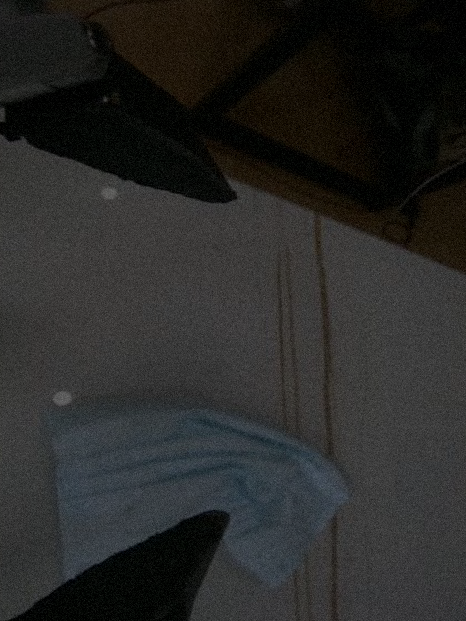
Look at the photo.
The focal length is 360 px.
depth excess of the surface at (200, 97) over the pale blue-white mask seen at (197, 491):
103.8 centimeters
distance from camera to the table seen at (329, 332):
26.7 centimeters
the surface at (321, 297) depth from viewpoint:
26.9 centimeters
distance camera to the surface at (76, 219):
19.6 centimeters
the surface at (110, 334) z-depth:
19.4 centimeters
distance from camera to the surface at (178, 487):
19.6 centimeters
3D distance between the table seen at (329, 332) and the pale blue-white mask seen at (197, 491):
13.0 centimeters
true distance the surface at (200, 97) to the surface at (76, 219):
124.8 centimeters
